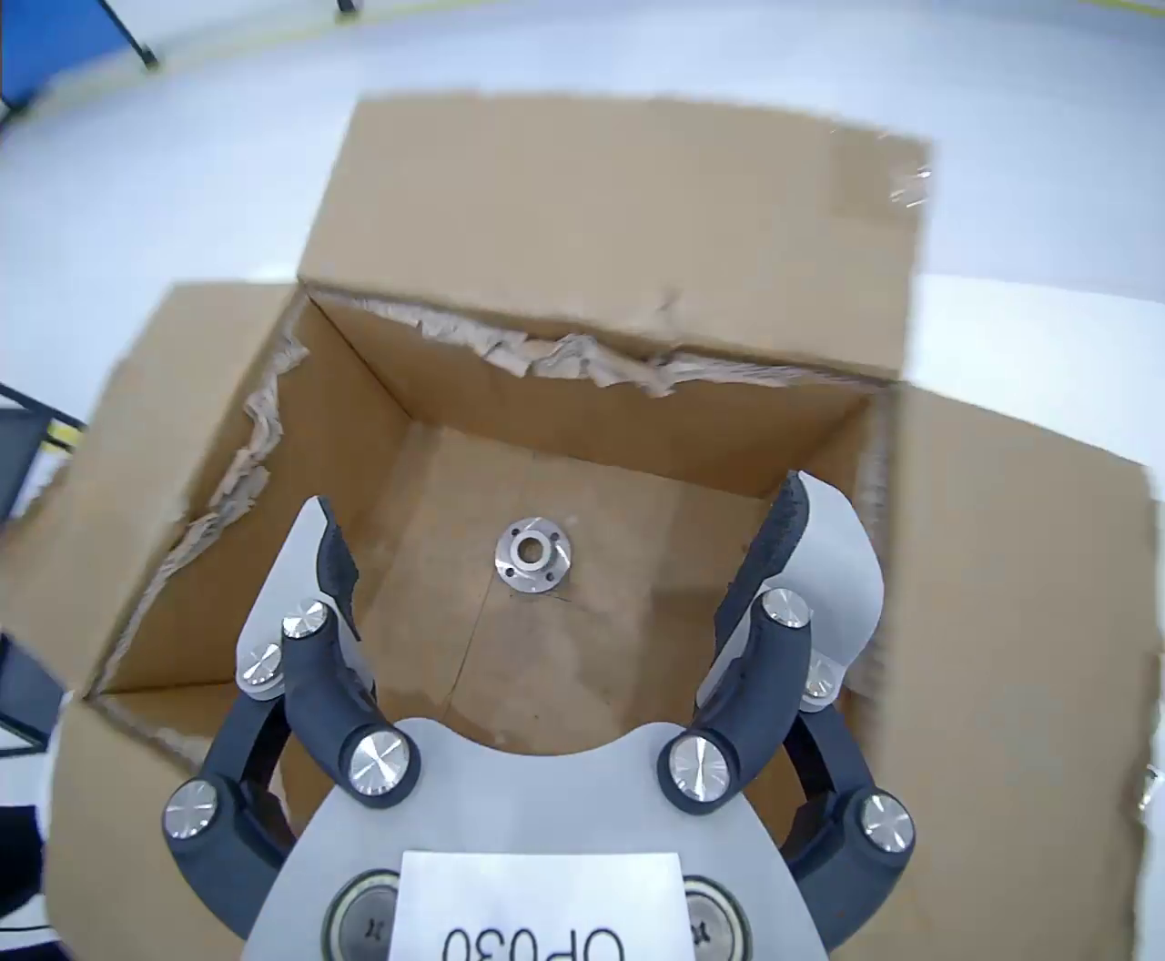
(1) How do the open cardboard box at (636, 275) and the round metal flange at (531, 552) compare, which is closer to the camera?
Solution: the open cardboard box
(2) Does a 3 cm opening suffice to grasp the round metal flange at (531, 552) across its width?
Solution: no
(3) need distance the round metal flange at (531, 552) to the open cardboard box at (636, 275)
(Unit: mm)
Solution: 203 mm
